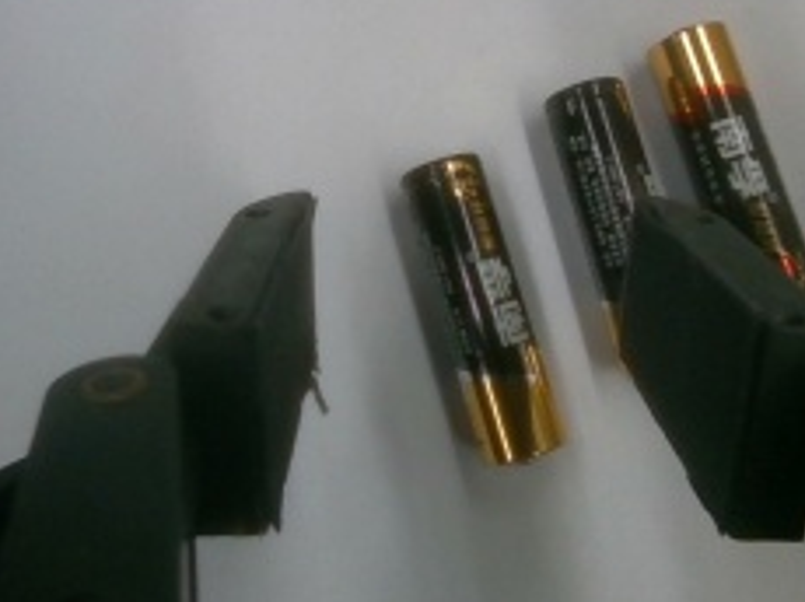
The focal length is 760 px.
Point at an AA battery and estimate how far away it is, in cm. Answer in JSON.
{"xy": [491, 341], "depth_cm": 12.0}
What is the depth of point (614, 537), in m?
0.125
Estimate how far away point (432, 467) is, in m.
0.125
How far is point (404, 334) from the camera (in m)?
0.129
